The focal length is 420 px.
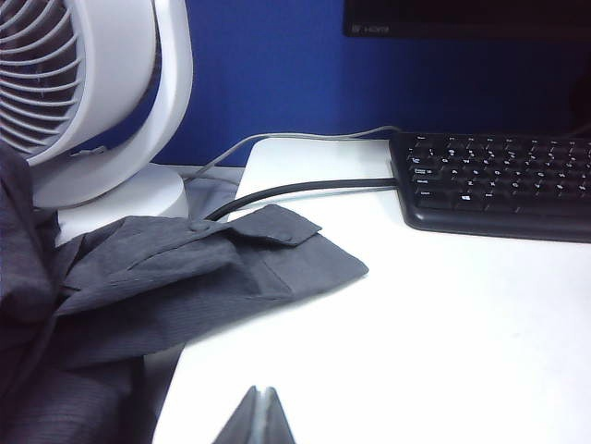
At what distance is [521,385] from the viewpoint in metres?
0.212

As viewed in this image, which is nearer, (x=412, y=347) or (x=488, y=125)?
(x=412, y=347)

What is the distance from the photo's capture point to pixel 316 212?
358 mm

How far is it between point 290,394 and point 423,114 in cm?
41.3

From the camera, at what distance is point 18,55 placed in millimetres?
263

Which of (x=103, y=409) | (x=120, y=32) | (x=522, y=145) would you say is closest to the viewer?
(x=103, y=409)

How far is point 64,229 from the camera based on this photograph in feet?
1.057

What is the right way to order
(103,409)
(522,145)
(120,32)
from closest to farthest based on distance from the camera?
(103,409), (120,32), (522,145)

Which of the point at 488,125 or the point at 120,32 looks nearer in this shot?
the point at 120,32

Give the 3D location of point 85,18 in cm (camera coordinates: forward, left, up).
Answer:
(24.4, 12.6, 11.8)

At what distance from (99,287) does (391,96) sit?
410 mm

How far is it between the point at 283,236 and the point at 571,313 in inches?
7.51

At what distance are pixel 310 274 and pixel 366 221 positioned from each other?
0.300 ft

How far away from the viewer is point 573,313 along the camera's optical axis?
0.257 metres

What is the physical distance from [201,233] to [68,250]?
0.239ft

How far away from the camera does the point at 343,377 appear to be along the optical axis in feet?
0.702

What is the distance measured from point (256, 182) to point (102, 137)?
253 millimetres

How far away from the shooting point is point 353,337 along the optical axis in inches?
9.34

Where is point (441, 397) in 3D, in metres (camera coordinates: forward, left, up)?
(0.205, -0.067, -0.085)

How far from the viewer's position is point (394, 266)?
0.293m

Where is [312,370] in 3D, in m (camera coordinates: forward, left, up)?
(0.217, -0.005, -0.076)

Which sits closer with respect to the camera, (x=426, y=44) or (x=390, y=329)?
(x=390, y=329)

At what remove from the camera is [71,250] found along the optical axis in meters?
0.236
